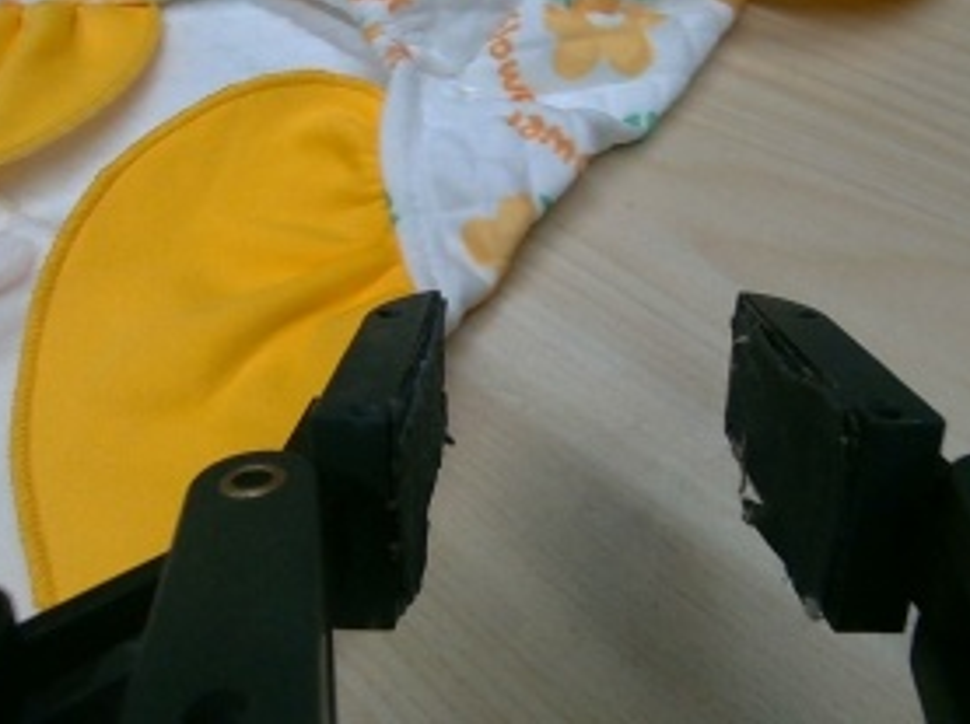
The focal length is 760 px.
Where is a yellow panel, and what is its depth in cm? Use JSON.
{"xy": [201, 285], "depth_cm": 15.2}
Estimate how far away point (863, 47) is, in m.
0.190
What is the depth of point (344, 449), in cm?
7.0
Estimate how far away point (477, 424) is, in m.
0.141
